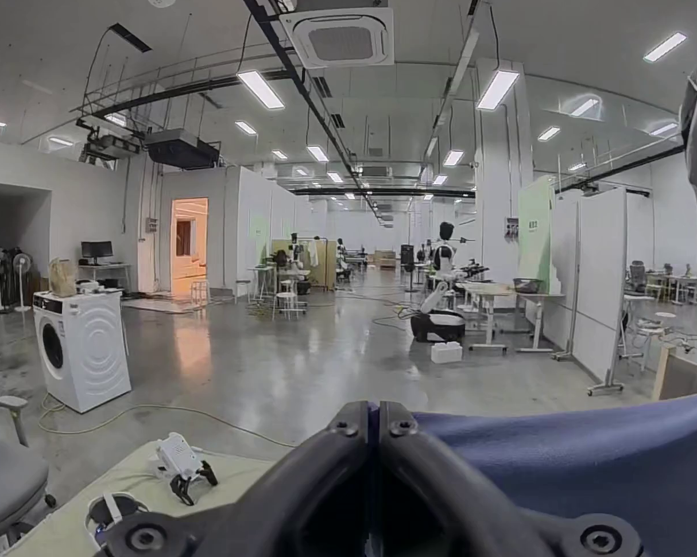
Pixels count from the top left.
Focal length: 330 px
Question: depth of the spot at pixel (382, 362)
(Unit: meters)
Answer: Its depth is about 3.459m.

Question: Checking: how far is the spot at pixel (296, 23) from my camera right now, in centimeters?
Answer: Maybe 235.6cm.

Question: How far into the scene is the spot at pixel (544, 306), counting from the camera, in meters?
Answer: The spot at pixel (544, 306) sits about 3.849m away.

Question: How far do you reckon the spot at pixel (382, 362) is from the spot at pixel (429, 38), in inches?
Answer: Around 216.6in, point to point.

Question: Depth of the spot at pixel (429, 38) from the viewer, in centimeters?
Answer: Its depth is about 469.3cm.

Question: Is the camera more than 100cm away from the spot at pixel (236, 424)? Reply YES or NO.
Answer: YES

